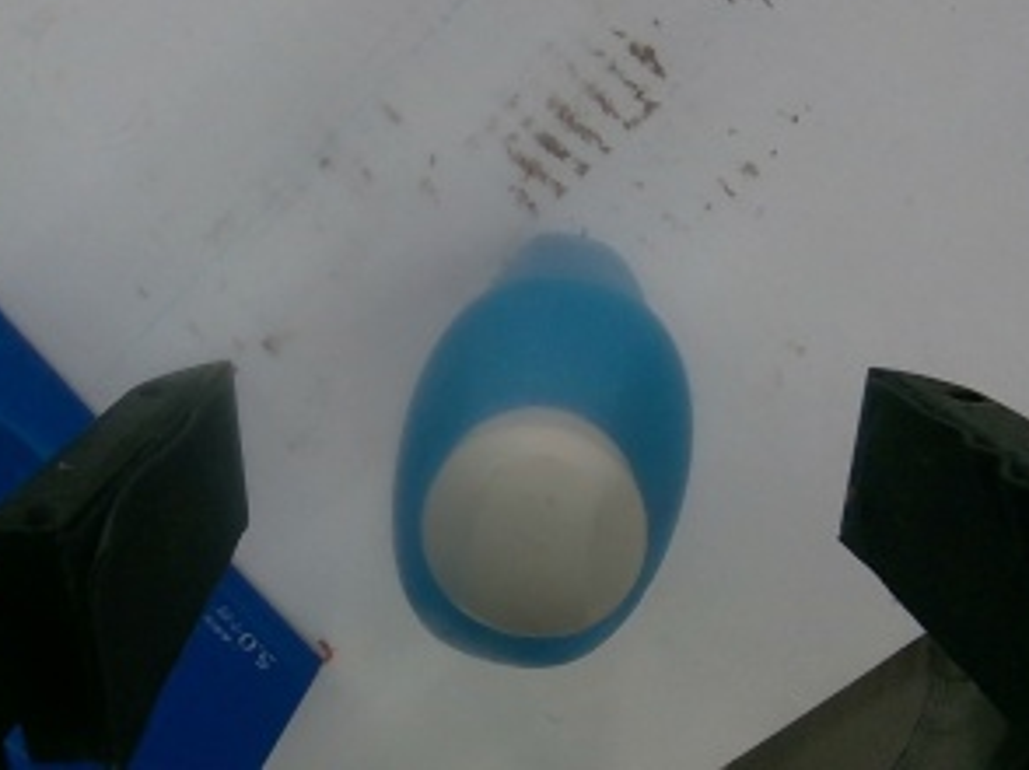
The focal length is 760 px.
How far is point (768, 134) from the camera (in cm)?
27.1
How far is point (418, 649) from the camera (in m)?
0.33
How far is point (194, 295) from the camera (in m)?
0.31
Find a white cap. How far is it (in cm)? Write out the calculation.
Location: (533, 512)
Edges: (535, 411), (535, 635)
Size in pixels = 635 - 411 = 224 px
Real size ~ 3.4 cm
Distance from the camera = focal length * real size / size in pixels = 760 * 3.4 / 224 = 11.5 cm
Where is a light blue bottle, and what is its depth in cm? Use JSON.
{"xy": [544, 453], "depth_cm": 11.3}
